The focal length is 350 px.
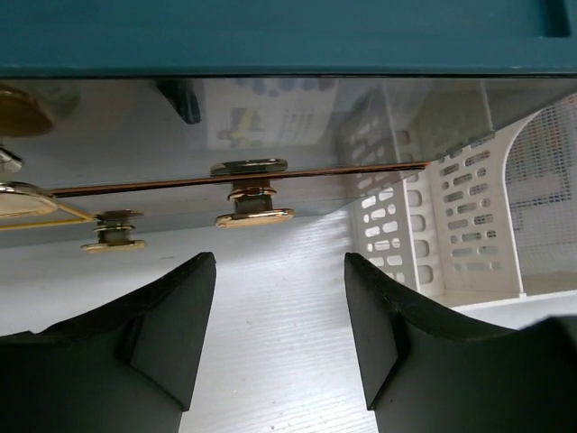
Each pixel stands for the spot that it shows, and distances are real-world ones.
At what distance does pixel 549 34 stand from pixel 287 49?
0.069 metres

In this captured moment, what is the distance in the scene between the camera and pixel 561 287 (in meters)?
0.254

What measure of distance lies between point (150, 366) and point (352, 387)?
9.93 inches

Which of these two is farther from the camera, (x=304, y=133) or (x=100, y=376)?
(x=304, y=133)

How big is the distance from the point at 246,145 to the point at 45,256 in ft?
0.760

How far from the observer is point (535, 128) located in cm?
26.4

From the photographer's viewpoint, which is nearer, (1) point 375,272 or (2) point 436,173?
(1) point 375,272

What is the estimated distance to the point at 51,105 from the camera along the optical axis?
0.232 ft

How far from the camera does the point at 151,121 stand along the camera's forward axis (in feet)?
0.275

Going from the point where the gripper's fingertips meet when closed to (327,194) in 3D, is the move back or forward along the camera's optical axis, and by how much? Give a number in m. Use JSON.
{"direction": "forward", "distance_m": 0.061}

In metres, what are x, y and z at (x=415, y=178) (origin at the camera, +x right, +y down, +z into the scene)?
(0.119, -0.041, 0.336)

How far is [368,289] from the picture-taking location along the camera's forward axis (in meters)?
0.101

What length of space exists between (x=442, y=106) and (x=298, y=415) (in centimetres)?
26.6

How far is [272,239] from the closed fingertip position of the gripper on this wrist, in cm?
15.0

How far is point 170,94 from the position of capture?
73 millimetres

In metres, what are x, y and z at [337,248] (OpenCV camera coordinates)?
(0.041, 0.024, 0.311)

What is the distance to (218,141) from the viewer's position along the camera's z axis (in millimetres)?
102

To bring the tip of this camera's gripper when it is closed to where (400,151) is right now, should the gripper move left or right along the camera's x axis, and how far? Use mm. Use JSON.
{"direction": "right", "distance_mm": 48}

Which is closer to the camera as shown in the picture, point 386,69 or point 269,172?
point 386,69

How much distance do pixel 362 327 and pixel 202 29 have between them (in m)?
0.091

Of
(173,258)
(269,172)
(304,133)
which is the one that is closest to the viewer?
(304,133)

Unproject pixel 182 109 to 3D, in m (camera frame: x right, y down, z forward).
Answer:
(-0.025, -0.025, 0.080)

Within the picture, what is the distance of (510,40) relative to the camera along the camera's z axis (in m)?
0.082

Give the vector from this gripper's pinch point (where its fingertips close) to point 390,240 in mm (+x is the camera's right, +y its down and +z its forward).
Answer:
(78, -3, 105)

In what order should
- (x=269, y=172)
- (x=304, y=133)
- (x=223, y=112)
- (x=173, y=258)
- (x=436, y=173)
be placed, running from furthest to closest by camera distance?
(x=436, y=173) → (x=173, y=258) → (x=269, y=172) → (x=304, y=133) → (x=223, y=112)

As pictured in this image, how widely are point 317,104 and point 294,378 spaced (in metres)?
0.253

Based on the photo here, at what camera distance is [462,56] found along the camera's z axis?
0.259 ft
